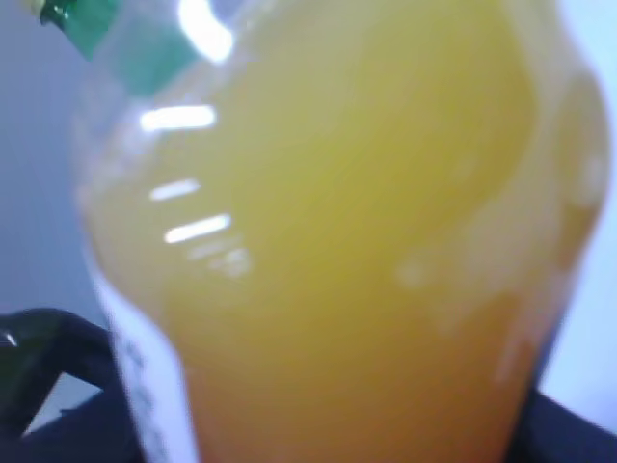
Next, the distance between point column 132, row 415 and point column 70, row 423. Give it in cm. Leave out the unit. 0.9
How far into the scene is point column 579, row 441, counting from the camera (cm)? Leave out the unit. 6.6
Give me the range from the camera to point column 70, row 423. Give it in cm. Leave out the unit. 7.1
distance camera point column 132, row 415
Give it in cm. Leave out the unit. 7.3
